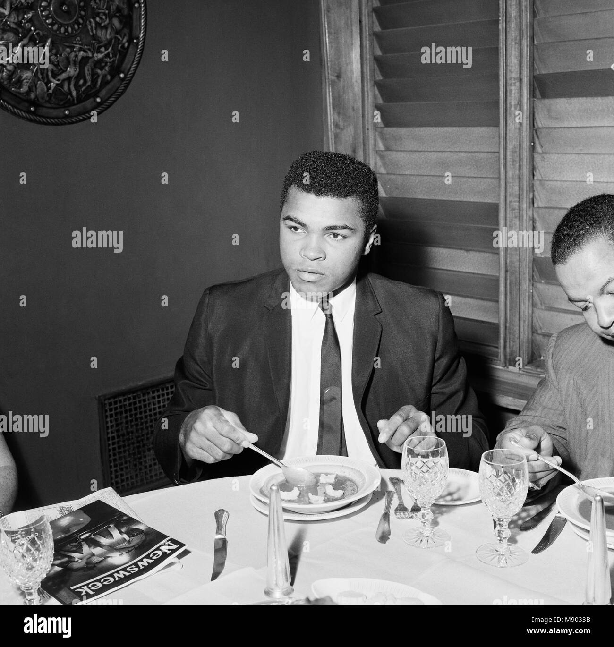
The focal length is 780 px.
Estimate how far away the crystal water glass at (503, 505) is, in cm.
146.0
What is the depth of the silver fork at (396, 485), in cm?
166.9
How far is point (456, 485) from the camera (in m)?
1.753
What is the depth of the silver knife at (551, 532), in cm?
153.4
